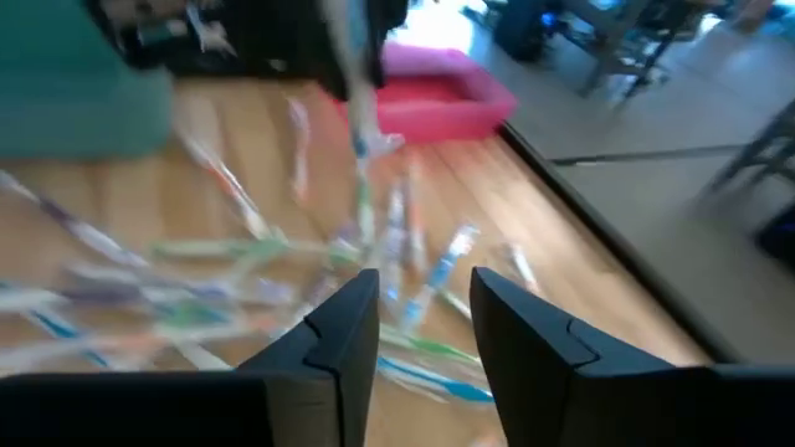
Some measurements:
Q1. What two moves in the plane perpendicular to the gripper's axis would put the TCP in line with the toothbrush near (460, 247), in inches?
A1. right 2.3 / down 5.1

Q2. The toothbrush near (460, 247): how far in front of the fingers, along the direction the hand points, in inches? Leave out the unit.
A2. 12.2

